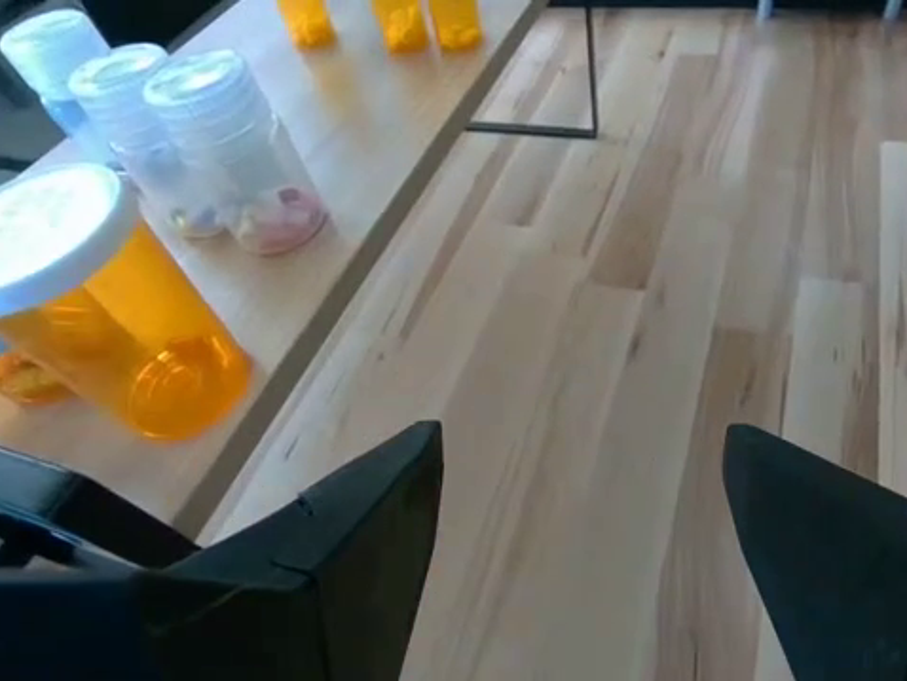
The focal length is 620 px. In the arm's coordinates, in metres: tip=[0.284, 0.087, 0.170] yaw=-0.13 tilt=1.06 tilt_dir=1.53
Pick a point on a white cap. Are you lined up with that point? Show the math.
White cap: at (27, 243)
Going straight down, the gripper lands: below the picture
Error right in the picture ≈ -0.118 m
Error up in the picture ≈ 0.045 m
Picture right, in the arm's axes = (cos(yaw), sin(yaw)) = (cos(-0.13), sin(-0.13)) = (0.992, -0.130)
Picture up, in the arm's axes = (-sin(yaw), cos(yaw)) = (0.130, 0.992)
Move = error right × picture right + error up × picture up = -0.118 × (0.992, -0.130) + 0.045 × (0.130, 0.992) = (-0.111, 0.060) m
Target = tip + move = (0.284, 0.087) + (-0.111, 0.060) = (0.173, 0.147) m
Distance to move = √((-0.111)² + 0.060²) = 0.126 m
Lined up (within 0.02 m)? 0.126 ≥ 0.02, so no
